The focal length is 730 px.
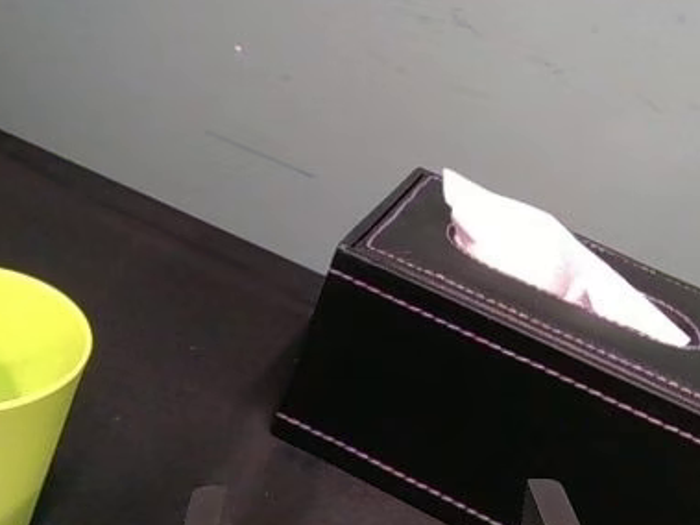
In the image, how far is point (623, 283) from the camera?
11.84 inches

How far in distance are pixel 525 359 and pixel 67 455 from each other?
0.17 meters

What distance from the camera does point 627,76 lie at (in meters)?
0.59

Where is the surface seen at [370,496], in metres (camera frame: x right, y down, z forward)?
(0.008, 0.097, 0.299)

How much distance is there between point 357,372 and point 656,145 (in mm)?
422

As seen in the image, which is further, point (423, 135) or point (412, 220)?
point (423, 135)

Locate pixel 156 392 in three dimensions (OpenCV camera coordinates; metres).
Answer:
(-0.084, 0.056, 0.311)

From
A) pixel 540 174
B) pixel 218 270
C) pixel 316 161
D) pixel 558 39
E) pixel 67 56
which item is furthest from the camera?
pixel 67 56

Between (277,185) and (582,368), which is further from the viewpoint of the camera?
(277,185)

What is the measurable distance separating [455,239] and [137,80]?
52.5cm

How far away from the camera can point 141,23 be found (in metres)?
0.71

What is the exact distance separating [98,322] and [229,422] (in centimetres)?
8.3

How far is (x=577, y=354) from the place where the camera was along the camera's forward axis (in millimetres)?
256

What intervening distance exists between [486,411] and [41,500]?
16.3cm

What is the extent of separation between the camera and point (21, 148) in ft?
1.51

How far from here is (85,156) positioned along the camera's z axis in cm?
78.5

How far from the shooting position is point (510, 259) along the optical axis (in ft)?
0.99

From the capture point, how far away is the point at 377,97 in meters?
0.66

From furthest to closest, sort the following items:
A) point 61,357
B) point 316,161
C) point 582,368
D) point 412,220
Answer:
point 316,161 → point 412,220 → point 582,368 → point 61,357

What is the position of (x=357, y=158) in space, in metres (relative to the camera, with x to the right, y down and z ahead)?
(0.007, -0.098, 0.687)

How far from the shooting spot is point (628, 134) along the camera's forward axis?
1.979ft

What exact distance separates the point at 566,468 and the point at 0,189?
1.105ft

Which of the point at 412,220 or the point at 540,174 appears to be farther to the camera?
the point at 540,174
